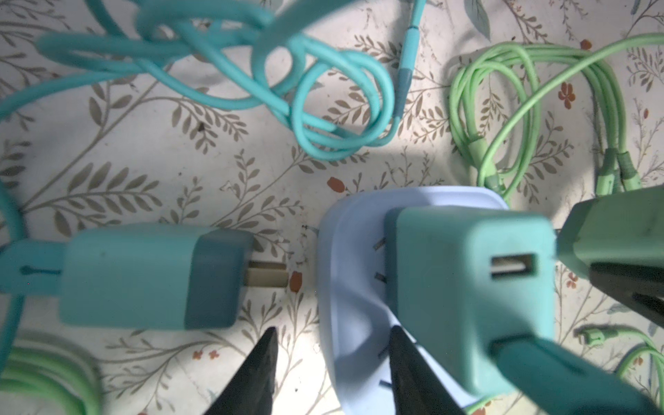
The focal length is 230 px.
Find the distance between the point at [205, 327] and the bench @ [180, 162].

around 0.068 m

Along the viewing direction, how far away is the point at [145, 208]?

around 0.100 m

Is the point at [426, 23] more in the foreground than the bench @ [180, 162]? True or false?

false

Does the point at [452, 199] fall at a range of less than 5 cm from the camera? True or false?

false

